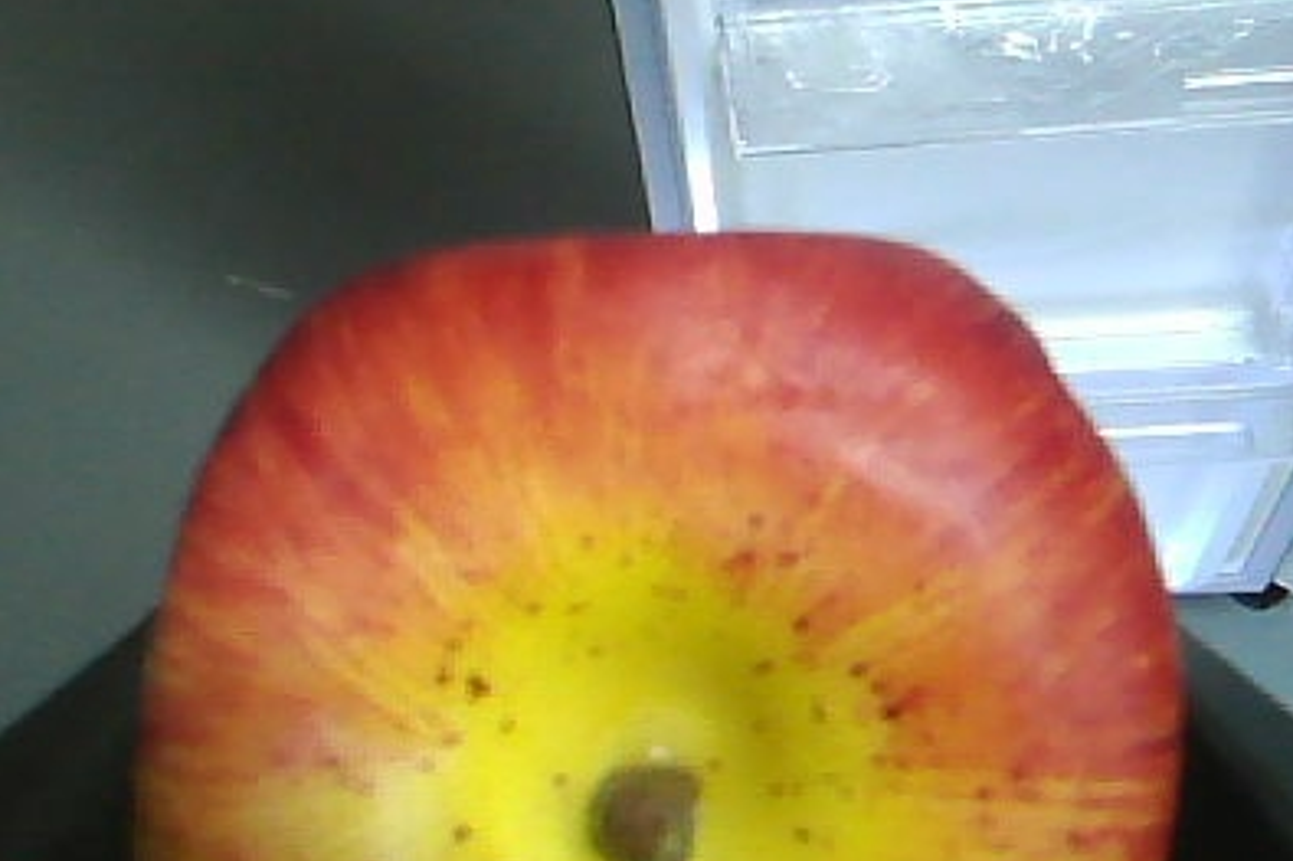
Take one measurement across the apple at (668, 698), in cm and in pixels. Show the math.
True span ≈ 6.7 cm
Edges: (145, 698), (1183, 698)
Span in pixels = 1183 - 145 = 1038 px
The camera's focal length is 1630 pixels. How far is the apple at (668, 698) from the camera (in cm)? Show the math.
Depth = focal length · true span / span in pixels = 1630 · 6.7 / 1038 = 10.5 cm
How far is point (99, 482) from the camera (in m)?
1.34
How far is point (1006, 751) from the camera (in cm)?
9.9
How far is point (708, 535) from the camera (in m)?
0.10
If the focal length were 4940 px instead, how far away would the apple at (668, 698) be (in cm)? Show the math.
Depth = focal length · true span / span in pixels = 4940 · 6.7 / 1038 = 31.9 cm
